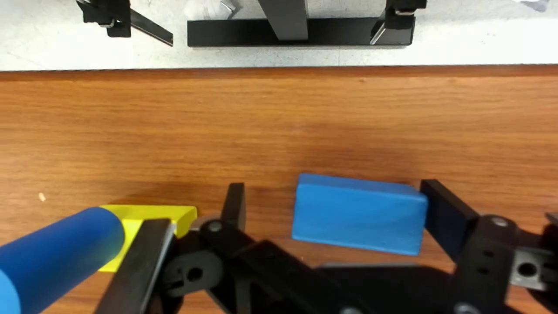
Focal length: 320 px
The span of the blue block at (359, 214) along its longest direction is 2.3in.
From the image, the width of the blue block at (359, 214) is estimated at 1.2in.
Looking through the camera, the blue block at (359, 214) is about 5.8in away.
